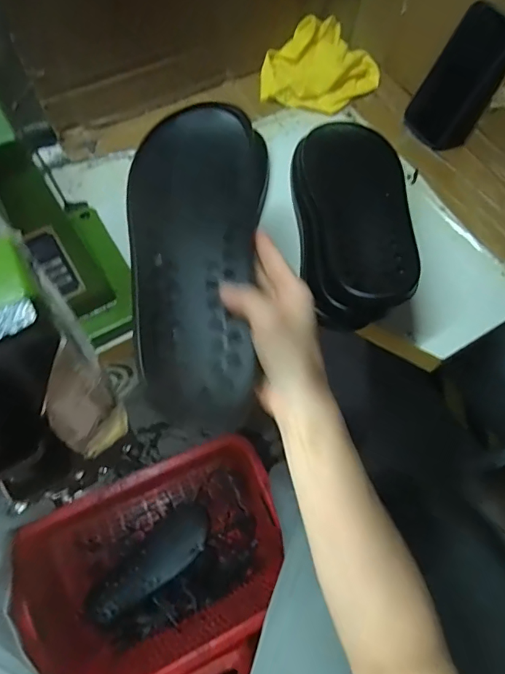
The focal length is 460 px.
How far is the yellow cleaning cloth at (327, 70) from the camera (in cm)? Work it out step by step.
Endpoints: (260, 72), (379, 72)
True size ~ 18.4 cm
Apparent size = 379 - 260 = 119 px
Distance = focal length * true size / apparent size = 460 * 18.4 / 119 = 71.1 cm
